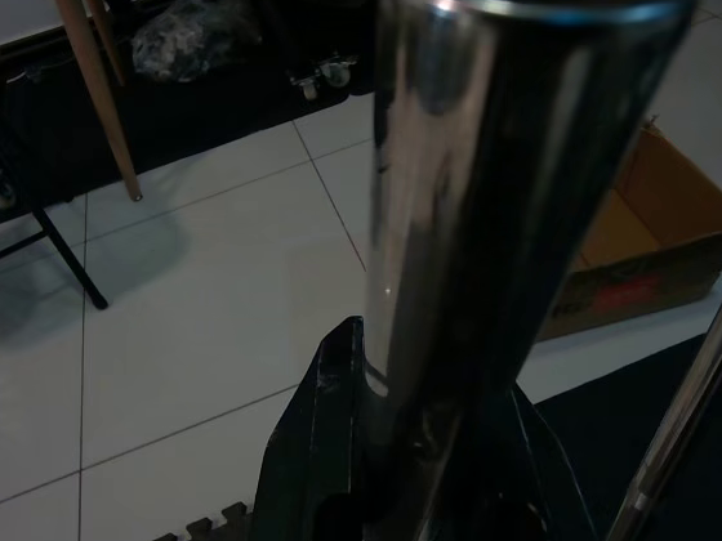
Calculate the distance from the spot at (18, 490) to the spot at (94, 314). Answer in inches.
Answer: 13.6in
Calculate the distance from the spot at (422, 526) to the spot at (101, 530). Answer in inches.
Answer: 36.5in
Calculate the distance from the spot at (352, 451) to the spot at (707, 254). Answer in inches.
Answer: 35.3in
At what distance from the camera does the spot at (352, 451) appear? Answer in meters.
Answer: 0.064m
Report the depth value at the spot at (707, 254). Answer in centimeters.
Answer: 78.5cm
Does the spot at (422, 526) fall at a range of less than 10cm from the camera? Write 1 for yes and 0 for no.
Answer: 1
